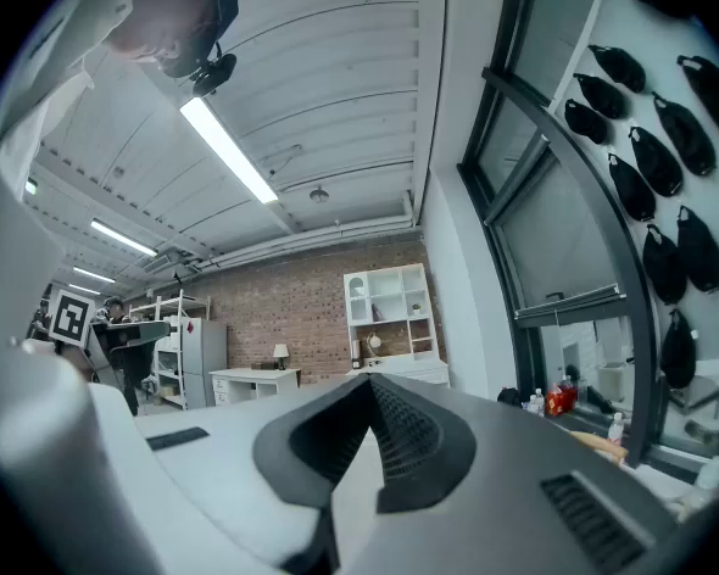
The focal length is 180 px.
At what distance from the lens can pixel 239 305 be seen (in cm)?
298.9

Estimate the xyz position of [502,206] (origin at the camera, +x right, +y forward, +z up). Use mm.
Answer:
(1025, 1049, 587)

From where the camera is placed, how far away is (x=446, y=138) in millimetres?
1241

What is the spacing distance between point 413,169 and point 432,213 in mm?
579

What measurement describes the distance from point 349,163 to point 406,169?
2.260 feet

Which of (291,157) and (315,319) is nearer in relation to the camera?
(291,157)

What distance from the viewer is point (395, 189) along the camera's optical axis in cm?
227.6

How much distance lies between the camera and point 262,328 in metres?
2.796

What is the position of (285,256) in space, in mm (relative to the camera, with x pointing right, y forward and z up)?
(-1255, 3020, 526)

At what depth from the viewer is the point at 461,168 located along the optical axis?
1.478m

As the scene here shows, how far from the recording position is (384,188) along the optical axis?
225.3 centimetres

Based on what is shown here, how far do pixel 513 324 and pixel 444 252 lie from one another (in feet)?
3.220

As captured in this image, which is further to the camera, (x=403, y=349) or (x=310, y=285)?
(x=310, y=285)

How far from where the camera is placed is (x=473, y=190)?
4.597 feet

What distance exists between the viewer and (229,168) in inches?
49.58

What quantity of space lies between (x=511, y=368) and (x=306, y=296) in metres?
2.618

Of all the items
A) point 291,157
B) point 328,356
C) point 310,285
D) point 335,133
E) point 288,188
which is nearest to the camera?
point 335,133

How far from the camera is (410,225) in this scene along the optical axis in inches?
95.10

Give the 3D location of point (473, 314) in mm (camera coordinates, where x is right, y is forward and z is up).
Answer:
(871, 1264, -213)

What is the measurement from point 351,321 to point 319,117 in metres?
2.144

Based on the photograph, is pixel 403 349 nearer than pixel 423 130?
No

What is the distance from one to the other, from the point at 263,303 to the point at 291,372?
1230 mm

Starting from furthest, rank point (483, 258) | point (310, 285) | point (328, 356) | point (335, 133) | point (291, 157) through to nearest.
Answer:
point (310, 285) > point (328, 356) > point (291, 157) > point (335, 133) > point (483, 258)
